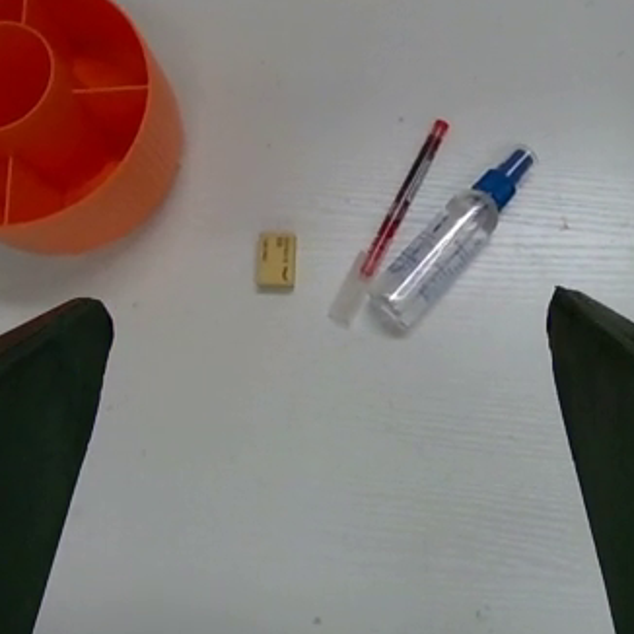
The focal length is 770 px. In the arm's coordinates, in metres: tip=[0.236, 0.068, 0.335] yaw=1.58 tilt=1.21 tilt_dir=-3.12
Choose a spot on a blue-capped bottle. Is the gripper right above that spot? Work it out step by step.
Blue-capped bottle: pixel (448, 246)
Where the gripper would land: (374, 425)
Error right in the picture ≈ 0.046 m
Error up in the picture ≈ 0.099 m
Picture right, in the arm's axes = (cos(yaw), sin(yaw)) = (cos(1.58), sin(1.58)) = (-0.009, 1.000)
Picture up, in the arm's axes = (-sin(yaw), cos(yaw)) = (-1.000, -0.009)
Move = error right × picture right + error up × picture up = 0.046 × (-0.009, 1.000) + 0.099 × (-1.000, -0.009) = (-0.099, 0.045) m
Target = tip + move = (0.236, 0.068) + (-0.099, 0.045) = (0.137, 0.113) m
Distance to move = √((-0.099)² + 0.045²) = 0.109 m
Lined up (within 0.02 m)? 0.109 ≥ 0.02, so no
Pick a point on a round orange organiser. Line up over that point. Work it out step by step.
Round orange organiser: pixel (32, 123)
Where the gripper would land: (374, 425)
Error right in the picture ≈ -0.165 m
Error up in the picture ≈ 0.140 m
Picture right, in the arm's axes = (cos(yaw), sin(yaw)) = (cos(1.58), sin(1.58)) = (-0.009, 1.000)
Picture up, in the arm's axes = (-sin(yaw), cos(yaw)) = (-1.000, -0.009)
Move = error right × picture right + error up × picture up = -0.165 × (-0.009, 1.000) + 0.140 × (-1.000, -0.009) = (-0.139, -0.166) m
Target = tip + move = (0.236, 0.068) + (-0.139, -0.166) = (0.097, -0.098) m
Distance to move = √((-0.139)² + (-0.166)²) = 0.217 m
Lined up before the move (within 0.02 m)? 0.217 ≥ 0.02, so no
